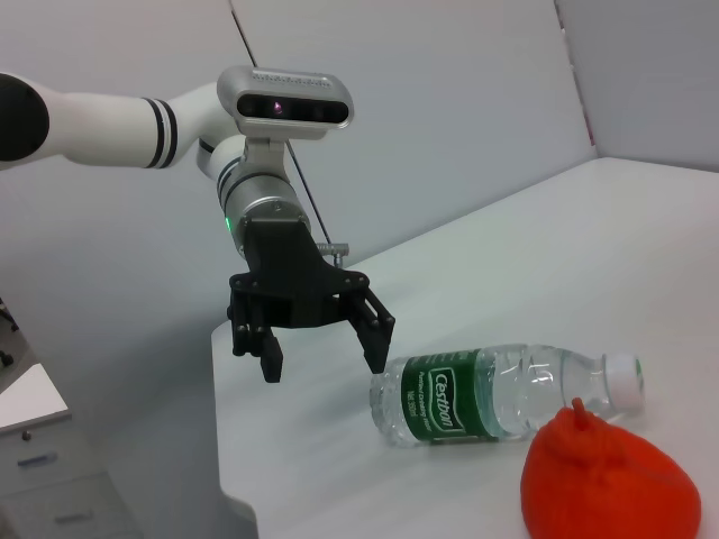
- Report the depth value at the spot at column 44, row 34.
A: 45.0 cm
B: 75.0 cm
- B
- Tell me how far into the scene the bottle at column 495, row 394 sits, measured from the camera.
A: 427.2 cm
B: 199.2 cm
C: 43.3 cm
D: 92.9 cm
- C
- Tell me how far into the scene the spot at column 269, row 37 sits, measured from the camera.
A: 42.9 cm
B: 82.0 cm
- B
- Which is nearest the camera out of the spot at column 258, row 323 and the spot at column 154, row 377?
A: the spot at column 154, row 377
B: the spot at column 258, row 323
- B
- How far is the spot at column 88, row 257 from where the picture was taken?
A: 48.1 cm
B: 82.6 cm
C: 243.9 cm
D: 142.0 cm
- B
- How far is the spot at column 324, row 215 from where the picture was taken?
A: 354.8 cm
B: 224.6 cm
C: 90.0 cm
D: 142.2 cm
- C
